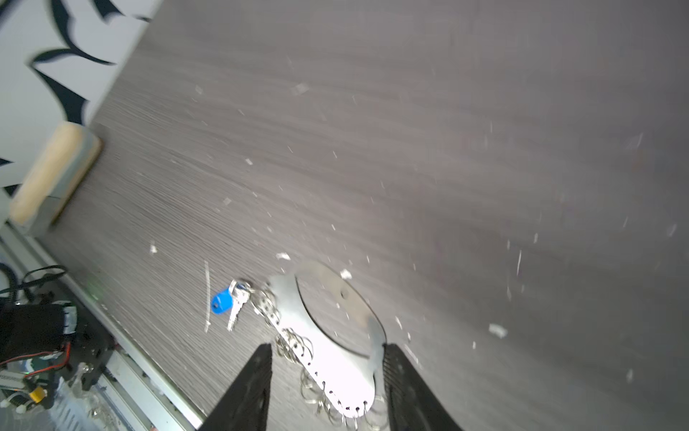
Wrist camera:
- If one sentence says the blue tag at <220, 302> is not left of centre and another says the blue tag at <220, 302> is not right of centre, which sentence is wrong, the second or the first?
- the first
- If this photo were flipped top to bottom, which half would the blue tag at <220, 302> appear in, right or left?
- left
